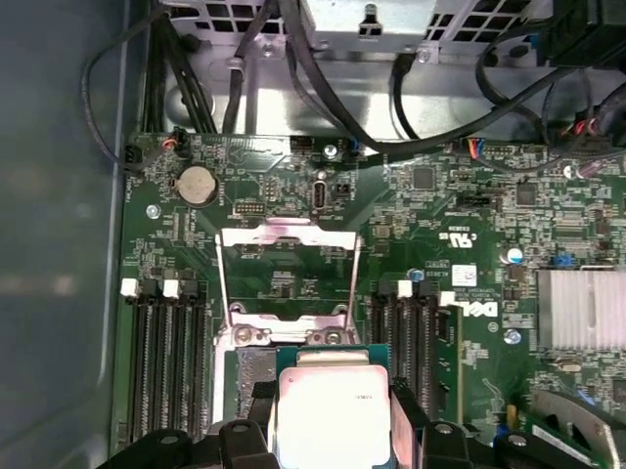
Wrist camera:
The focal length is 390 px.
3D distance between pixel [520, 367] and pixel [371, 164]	0.136 meters
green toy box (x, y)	not found
